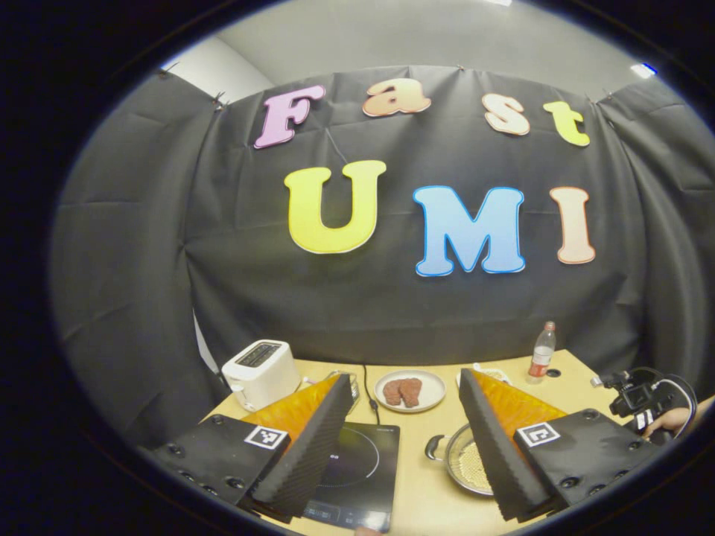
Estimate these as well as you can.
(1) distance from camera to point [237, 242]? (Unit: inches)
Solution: Close to 34.7 in.
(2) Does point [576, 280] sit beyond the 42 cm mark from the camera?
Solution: Yes
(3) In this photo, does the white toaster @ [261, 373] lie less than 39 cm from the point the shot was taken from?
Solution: No
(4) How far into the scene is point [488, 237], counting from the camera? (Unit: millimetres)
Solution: Roughly 680 mm from the viewpoint.
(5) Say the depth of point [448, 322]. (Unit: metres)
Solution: Close to 0.754 m.
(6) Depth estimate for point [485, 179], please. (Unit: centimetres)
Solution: Maybe 65.1 cm.
